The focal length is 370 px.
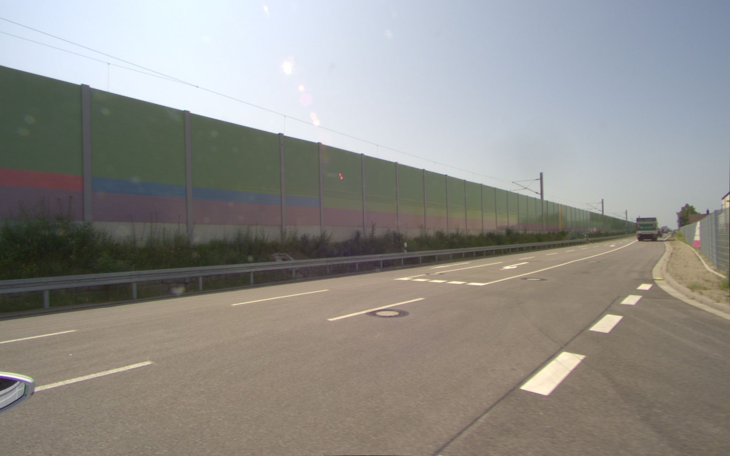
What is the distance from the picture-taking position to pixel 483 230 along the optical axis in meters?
38.5

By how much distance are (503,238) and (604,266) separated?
64.0 feet

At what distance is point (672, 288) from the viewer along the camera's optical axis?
10900 mm

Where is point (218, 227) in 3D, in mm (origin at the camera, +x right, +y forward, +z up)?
(-6549, 16576, 341)

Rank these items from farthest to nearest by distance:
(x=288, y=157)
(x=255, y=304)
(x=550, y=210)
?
(x=550, y=210), (x=288, y=157), (x=255, y=304)

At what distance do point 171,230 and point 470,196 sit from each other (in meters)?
28.3

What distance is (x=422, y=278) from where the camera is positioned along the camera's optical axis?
1376 centimetres

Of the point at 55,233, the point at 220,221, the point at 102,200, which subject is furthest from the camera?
the point at 220,221

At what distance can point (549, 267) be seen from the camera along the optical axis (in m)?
18.1

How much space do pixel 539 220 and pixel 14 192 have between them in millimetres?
55628

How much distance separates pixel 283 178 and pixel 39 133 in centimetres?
964

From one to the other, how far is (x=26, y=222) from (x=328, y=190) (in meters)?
13.5

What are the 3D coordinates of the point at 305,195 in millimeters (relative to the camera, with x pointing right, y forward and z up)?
(-3308, 20456, 2069)

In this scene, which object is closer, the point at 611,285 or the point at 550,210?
the point at 611,285

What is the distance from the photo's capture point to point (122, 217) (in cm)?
1374

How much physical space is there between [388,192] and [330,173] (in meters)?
5.70

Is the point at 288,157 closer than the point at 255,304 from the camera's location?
No

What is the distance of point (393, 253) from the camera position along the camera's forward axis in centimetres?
2423

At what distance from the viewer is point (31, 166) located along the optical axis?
1187 cm

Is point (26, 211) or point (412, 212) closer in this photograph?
point (26, 211)

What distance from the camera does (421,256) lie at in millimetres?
23258

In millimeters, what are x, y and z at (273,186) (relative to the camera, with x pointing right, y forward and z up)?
(-4638, 18914, 2370)

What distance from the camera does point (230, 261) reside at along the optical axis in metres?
15.7
